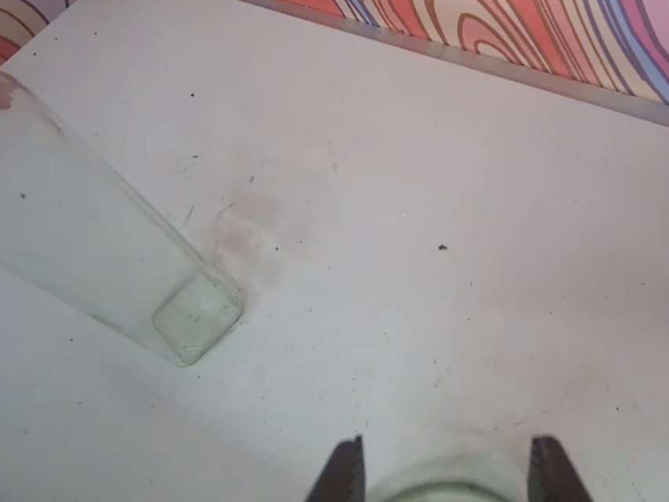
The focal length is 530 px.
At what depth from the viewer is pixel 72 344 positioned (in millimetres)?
427

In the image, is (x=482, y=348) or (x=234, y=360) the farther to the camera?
(x=234, y=360)

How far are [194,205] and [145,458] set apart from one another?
170 mm

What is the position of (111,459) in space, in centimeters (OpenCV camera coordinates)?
(-12.7, 11.3, 37.9)

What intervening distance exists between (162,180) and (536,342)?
0.32m

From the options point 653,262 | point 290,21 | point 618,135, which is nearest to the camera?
point 653,262

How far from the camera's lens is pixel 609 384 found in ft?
0.98

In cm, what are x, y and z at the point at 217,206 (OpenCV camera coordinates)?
(-8.7, -3.6, 44.7)

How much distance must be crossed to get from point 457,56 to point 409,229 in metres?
0.17

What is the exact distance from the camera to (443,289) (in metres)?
0.36

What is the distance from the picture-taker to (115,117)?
1.729 feet

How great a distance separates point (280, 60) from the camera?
0.51 metres

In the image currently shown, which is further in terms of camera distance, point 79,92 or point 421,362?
point 79,92

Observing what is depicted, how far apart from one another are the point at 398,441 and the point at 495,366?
0.228ft

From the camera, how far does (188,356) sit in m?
0.39

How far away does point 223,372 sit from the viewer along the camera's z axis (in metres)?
0.38

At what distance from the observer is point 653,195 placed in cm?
33.6

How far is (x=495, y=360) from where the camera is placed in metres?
0.33

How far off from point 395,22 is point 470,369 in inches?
12.82

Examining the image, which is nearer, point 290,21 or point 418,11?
point 418,11

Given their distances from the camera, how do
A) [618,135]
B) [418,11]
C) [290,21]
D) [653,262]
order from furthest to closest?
[290,21]
[418,11]
[618,135]
[653,262]

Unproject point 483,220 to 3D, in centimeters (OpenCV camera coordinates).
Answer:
(10.7, -2.0, 37.1)

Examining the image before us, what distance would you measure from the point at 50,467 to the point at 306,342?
6.40 inches
